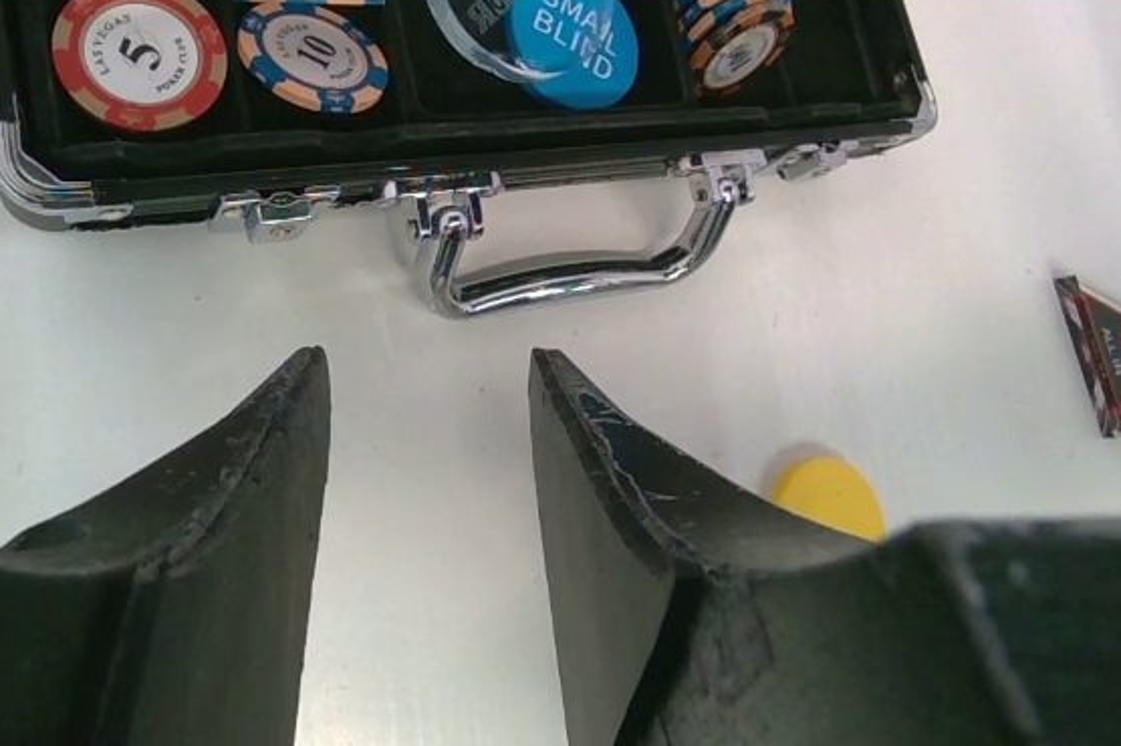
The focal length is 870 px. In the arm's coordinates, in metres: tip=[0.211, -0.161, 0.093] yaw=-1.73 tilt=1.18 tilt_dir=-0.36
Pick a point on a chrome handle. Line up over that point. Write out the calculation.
Chrome handle: at (543, 281)
Where the gripper would land: (290, 411)
Error right in the image ≈ 0.073 m
Error up in the image ≈ 0.039 m
Image right, in the arm's axes = (cos(yaw), sin(yaw)) = (cos(-1.73), sin(-1.73)) = (-0.159, -0.987)
Image up, in the arm's axes = (-sin(yaw), cos(yaw)) = (0.987, -0.159)
Move = error right · image right + error up · image up = 0.073 · (-0.159, -0.987) + 0.039 · (0.987, -0.159) = (0.027, -0.078) m
New position = tip + move = (0.211, -0.161) + (0.027, -0.078) = (0.238, -0.239) m
Distance to move = √(0.027² + (-0.078)²) = 0.083 m
Already lined up (within 0.02 m)? 0.083 ≥ 0.02, so no
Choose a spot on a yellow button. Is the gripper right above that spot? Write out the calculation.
Yellow button: at (821, 492)
Where the gripper would land: (290, 411)
Error right in the image ≈ 0.182 m
Error up in the image ≈ -0.022 m
Image right, in the arm's axes = (cos(yaw), sin(yaw)) = (cos(-1.73), sin(-1.73)) = (-0.159, -0.987)
Image up, in the arm's axes = (-sin(yaw), cos(yaw)) = (0.987, -0.159)
Move = error right · image right + error up · image up = 0.182 · (-0.159, -0.987) + (-0.022) · (0.987, -0.159) = (-0.051, -0.176) m
New position = tip + move = (0.211, -0.161) + (-0.051, -0.176) = (0.160, -0.337) m
Distance to move = √((-0.051)² + (-0.176)²) = 0.183 m
Lined up (within 0.02 m)? 0.183 ≥ 0.02, so no
